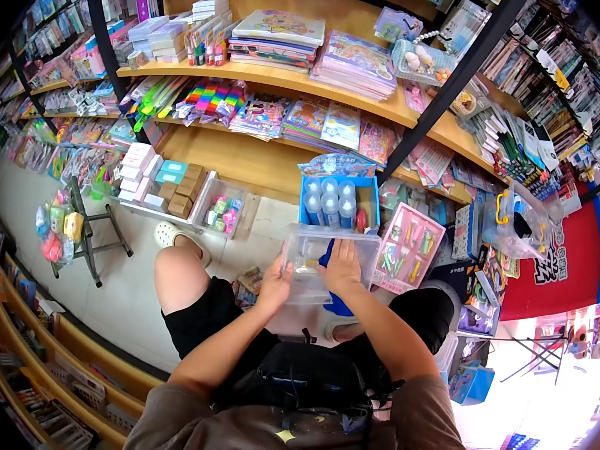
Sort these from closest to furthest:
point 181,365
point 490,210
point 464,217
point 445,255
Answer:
point 181,365
point 490,210
point 464,217
point 445,255

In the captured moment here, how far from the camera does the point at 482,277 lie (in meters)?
0.513

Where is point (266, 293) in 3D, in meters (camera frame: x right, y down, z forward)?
(-0.058, 0.118, 0.386)

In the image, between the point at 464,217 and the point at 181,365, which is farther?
the point at 464,217

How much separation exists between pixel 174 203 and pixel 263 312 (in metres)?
0.564

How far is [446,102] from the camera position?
1.260ft

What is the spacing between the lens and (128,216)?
84.2cm

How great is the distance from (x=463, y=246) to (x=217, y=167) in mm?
994

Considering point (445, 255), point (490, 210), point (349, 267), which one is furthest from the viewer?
point (445, 255)

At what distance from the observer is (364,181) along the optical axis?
702mm

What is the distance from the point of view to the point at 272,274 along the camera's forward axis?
415 millimetres

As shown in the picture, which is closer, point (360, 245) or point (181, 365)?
point (181, 365)

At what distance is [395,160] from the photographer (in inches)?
24.05

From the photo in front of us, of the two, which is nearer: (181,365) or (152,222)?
(181,365)

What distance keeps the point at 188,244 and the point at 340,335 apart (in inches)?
25.62

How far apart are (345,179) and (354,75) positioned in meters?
0.331

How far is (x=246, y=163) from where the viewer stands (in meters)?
0.916

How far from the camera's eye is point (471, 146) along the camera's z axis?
0.514 meters

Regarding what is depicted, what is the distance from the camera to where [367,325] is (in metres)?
0.366

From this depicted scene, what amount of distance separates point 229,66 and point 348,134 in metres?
0.365

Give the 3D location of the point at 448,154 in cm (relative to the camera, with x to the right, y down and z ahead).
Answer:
(57.3, -27.6, 72.9)

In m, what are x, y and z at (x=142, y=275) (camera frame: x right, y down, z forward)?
(-0.658, 0.208, 0.783)

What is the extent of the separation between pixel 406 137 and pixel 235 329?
602mm
